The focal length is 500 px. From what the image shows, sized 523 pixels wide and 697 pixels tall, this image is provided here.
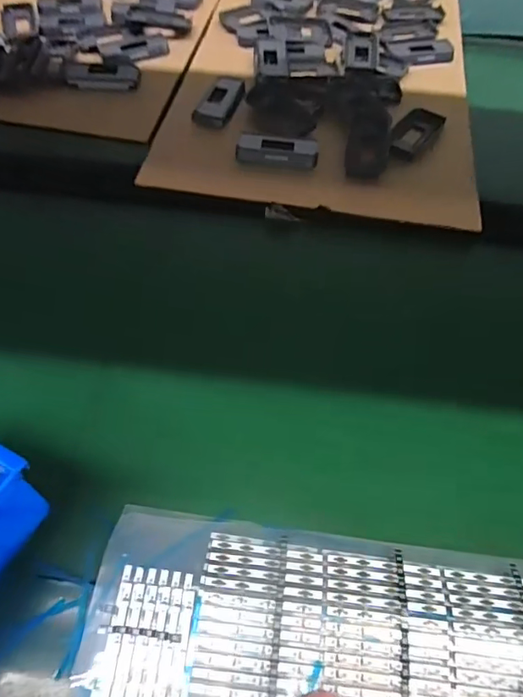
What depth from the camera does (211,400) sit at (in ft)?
1.232

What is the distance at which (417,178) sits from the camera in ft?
1.488

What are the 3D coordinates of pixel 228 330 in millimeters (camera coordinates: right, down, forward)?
(-39, -21, 588)

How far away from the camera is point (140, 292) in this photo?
0.532 m

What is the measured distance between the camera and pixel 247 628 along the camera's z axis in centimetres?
24.9

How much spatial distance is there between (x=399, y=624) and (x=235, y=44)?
23.45 inches

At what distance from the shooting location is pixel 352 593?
25.8 centimetres

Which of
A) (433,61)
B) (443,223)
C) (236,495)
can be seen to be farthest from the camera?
(433,61)

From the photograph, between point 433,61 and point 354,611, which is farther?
point 433,61

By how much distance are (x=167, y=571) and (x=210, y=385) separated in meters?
0.145

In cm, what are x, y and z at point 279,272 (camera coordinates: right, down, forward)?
(2.2, -9.1, 60.4)

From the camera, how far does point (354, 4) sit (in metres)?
0.625

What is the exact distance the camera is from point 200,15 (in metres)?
0.607

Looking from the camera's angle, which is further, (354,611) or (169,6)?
(169,6)

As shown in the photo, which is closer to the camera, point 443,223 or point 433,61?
point 443,223

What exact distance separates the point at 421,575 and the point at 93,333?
14.72 inches

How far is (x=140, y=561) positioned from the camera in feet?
0.872

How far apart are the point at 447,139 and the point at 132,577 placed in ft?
1.514

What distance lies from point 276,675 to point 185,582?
62mm

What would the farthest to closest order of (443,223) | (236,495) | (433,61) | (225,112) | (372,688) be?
(433,61) → (225,112) → (443,223) → (236,495) → (372,688)

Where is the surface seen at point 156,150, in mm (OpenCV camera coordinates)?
(-96, -181, 459)

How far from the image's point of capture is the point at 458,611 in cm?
25.6

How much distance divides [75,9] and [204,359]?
17.66 inches
